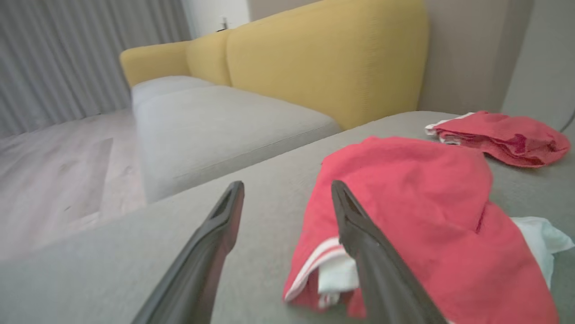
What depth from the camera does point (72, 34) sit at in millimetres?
2395

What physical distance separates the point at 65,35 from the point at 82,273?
3.61 m

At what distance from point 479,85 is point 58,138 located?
10.397 ft

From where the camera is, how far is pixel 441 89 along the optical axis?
0.74 metres

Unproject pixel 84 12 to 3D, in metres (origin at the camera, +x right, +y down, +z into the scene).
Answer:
(-2.377, -1.863, 2.380)

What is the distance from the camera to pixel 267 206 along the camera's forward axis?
0.891 ft

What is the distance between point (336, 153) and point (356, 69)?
0.49 meters

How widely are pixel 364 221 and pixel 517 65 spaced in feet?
3.62

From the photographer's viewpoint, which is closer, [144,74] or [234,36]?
[234,36]

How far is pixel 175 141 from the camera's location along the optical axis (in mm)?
586

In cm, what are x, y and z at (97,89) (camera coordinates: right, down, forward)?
(-245.7, -106.4, 271.9)

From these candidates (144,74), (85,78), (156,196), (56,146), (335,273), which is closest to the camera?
(335,273)

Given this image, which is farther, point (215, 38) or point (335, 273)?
point (215, 38)

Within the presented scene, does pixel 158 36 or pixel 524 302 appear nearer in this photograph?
pixel 524 302

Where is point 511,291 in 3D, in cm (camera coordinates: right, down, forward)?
(15.6, 8.4, 14.3)

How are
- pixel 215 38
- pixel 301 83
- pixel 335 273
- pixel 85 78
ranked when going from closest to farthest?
pixel 335 273 → pixel 301 83 → pixel 215 38 → pixel 85 78

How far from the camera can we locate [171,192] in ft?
1.53

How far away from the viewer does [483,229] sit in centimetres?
17.3

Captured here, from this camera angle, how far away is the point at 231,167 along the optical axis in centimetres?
51.4

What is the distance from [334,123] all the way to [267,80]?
525 millimetres

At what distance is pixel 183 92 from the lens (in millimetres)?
1176

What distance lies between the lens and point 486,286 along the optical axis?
14.6 cm

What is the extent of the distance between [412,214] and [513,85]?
99.8cm
